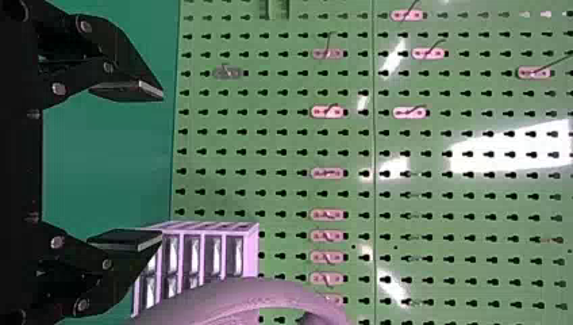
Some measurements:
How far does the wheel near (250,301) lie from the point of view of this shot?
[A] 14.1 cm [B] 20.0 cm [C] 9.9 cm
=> [B] 20.0 cm
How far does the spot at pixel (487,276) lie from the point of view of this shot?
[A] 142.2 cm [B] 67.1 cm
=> [B] 67.1 cm
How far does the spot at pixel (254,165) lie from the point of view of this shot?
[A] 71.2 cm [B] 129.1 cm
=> [A] 71.2 cm
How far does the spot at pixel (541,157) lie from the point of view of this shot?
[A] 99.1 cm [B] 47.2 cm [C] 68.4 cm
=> [C] 68.4 cm
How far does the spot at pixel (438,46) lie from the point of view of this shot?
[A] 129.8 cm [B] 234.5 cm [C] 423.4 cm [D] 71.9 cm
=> [D] 71.9 cm
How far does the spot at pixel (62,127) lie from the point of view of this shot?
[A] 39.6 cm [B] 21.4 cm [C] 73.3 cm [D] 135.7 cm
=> [A] 39.6 cm
